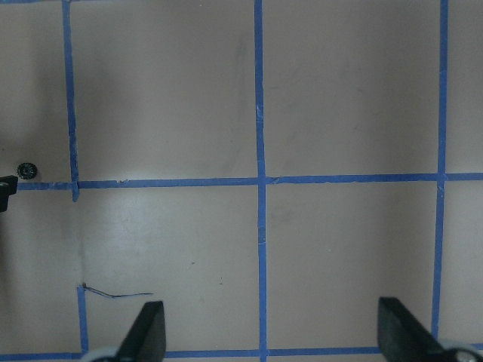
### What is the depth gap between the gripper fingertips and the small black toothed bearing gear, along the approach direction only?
Estimated 11.8 in.

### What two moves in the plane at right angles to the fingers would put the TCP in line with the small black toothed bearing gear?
Move the gripper 11.8 in to the left and 1.7 in up.

